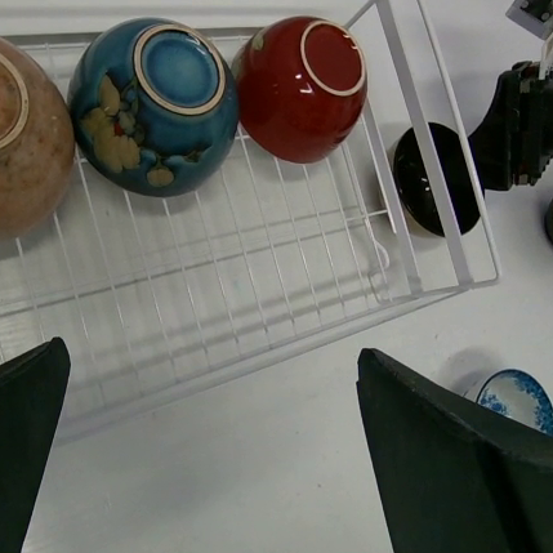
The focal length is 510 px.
In reality, the blue-glazed bowl at pixel <151, 99> is 11.2 cm wide.
The actual distance between the blue-and-white patterned bowl at pixel <509, 393> and the red-outside bowl at pixel <300, 68> is close to 38.2 cm.
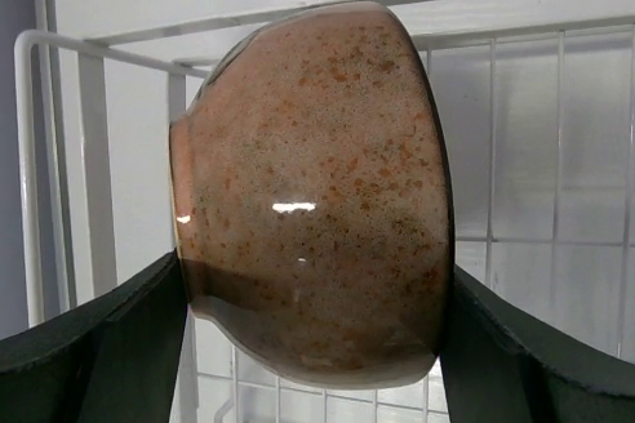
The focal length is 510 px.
In reality, the speckled tan-brown bowl at pixel <309, 168> is 6.8 cm wide.
The actual distance between the speckled tan-brown bowl at pixel <309, 168> and the dish rack at pixel <599, 142> is close to 18.3 cm.
